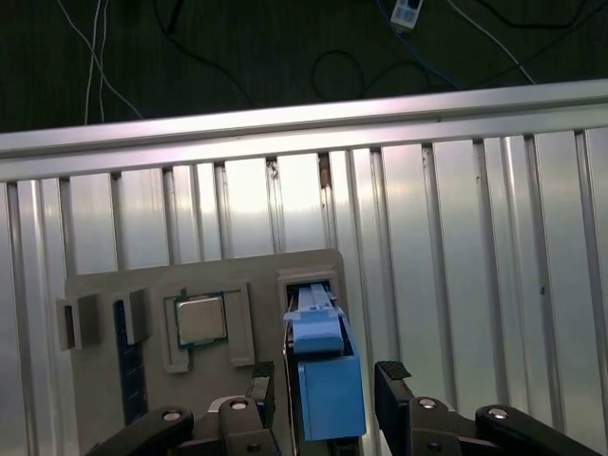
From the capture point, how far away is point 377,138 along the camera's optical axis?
0.29 m

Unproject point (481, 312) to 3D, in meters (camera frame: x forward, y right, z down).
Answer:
(0.288, 0.138, 0.061)

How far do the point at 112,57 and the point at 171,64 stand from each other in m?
0.18

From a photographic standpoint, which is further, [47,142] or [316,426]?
[47,142]

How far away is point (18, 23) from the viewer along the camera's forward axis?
1.15 metres

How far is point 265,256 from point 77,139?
0.17m

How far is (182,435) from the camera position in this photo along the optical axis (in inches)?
3.96

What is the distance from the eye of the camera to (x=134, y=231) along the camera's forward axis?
0.29 meters

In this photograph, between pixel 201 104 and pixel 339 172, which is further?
pixel 201 104

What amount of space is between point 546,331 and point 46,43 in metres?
1.45

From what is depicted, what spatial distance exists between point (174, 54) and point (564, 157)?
114.2 cm

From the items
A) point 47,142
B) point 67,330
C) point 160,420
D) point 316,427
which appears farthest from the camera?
point 47,142

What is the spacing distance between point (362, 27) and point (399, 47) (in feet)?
0.42

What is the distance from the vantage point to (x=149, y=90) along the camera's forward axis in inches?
44.82

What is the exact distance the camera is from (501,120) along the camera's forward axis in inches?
11.36

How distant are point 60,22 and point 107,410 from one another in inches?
51.59

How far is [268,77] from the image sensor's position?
1.14 metres

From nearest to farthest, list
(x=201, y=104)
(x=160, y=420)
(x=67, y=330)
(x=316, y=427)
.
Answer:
(x=160, y=420) < (x=316, y=427) < (x=67, y=330) < (x=201, y=104)

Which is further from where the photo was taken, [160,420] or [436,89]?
[436,89]

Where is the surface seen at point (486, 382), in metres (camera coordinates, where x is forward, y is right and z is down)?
(0.287, 0.142, 0.115)

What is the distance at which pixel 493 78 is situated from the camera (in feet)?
3.75

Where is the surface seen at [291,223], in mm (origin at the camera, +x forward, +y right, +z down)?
(288, -8, -6)

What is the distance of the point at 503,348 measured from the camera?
288 mm
